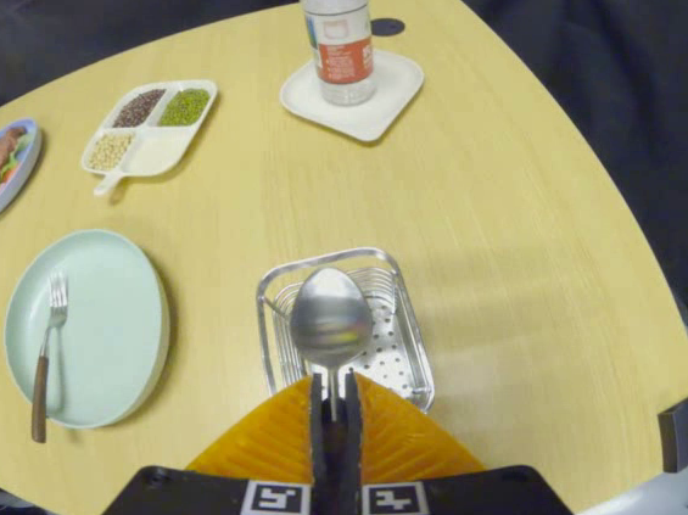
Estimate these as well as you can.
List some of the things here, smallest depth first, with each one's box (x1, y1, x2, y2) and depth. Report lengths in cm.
metal wire basket: [257, 247, 435, 412], 24.9 cm
light green plate: [4, 230, 169, 429], 26.4 cm
white divided tray: [82, 79, 218, 196], 39.0 cm
white square plate: [280, 49, 424, 142], 42.2 cm

